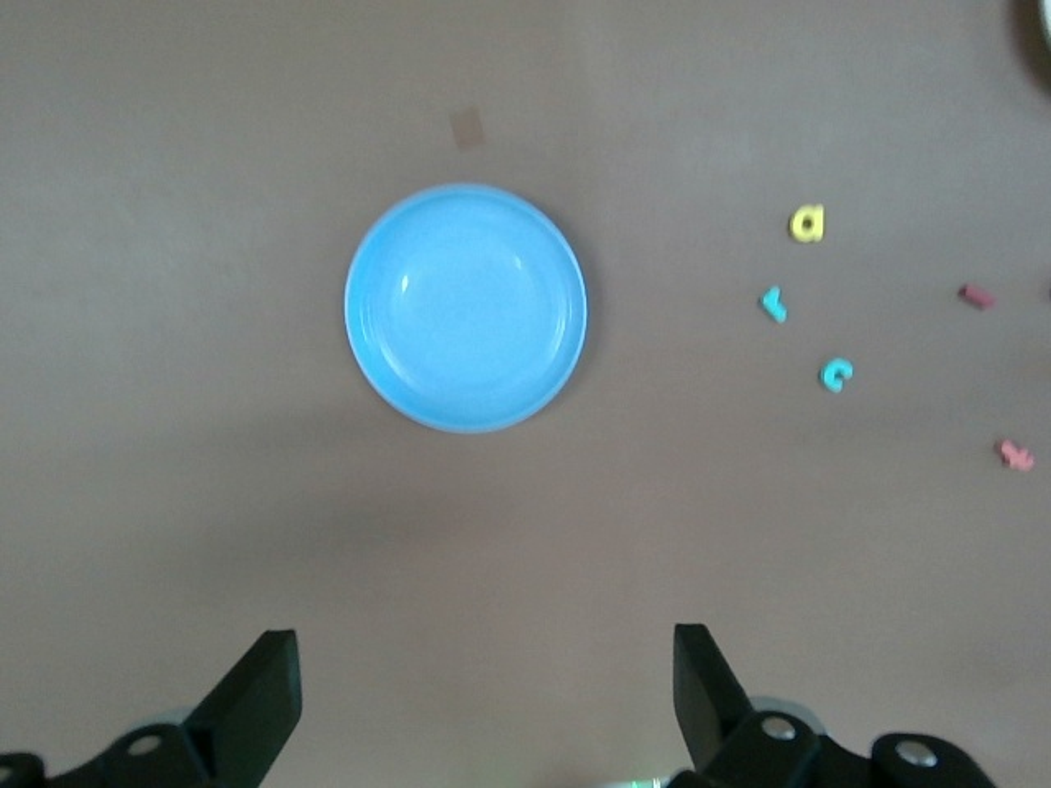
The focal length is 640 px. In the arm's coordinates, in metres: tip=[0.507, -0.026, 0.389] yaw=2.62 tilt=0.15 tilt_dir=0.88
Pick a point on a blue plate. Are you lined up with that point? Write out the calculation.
Blue plate: pixel (465, 283)
Spot straight below the gripper: (530, 366)
Offset right in the image ≈ -0.053 m
Offset up in the image ≈ 0.071 m
Image right, in the arm's axes = (cos(yaw), sin(yaw)) = (cos(2.62), sin(2.62)) = (-0.867, 0.498)
Image up, in the arm's axes = (-sin(yaw), cos(yaw)) = (-0.498, -0.867)
Move = offset right × image right + offset up × image up = -0.053 × (-0.867, 0.498) + 0.071 × (-0.498, -0.867) = (0.011, -0.088) m
New position = tip + move = (0.507, -0.026) + (0.011, -0.088) = (0.518, -0.114) m
Distance to move = √(0.011² + (-0.088)²) = 0.089 m
Lined up (within 0.02 m)? 0.089 ≥ 0.02, so no
